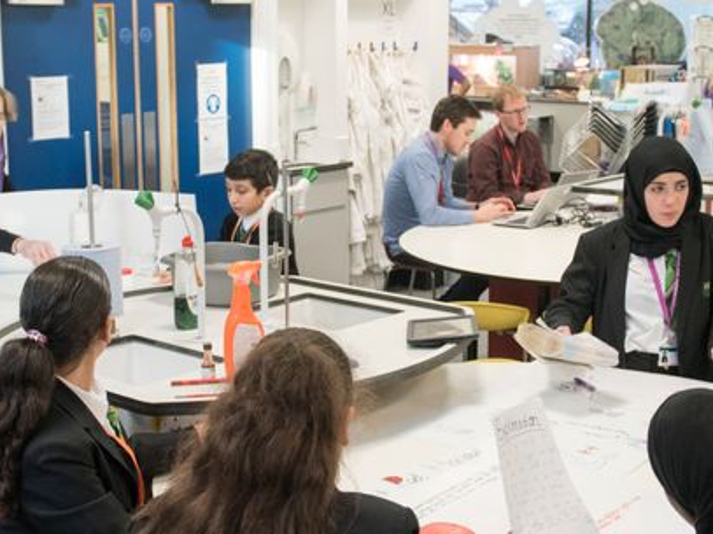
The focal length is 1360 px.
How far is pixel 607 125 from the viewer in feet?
22.3

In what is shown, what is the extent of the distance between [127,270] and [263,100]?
288 centimetres

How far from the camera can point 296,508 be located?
5.99 ft

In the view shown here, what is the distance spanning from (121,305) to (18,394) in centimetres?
145

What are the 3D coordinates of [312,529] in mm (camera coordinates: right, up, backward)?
(-59, -353, -1829)

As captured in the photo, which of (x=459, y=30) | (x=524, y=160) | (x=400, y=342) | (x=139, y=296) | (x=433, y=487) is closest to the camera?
(x=433, y=487)

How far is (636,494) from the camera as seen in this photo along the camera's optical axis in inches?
104

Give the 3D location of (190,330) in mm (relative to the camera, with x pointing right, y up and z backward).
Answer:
(-438, -166, -3586)

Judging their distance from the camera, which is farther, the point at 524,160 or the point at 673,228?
the point at 524,160

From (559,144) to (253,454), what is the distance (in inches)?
368

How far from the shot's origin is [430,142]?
613cm

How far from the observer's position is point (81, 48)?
6.23 meters

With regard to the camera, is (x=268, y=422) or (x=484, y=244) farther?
(x=484, y=244)

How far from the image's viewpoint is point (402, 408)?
3.20m

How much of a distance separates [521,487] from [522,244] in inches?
128

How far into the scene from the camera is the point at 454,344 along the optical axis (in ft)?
11.1

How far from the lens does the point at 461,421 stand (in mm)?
3113

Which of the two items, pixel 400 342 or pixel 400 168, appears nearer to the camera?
pixel 400 342

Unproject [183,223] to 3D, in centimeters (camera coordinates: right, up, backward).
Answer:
(-57, 15, -451)

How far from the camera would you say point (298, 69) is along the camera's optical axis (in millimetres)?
7633

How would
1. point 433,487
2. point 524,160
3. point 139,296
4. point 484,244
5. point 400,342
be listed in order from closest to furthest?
point 433,487 < point 400,342 < point 139,296 < point 484,244 < point 524,160

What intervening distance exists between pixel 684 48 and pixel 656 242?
31.7 ft

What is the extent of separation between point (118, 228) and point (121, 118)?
5.10 feet
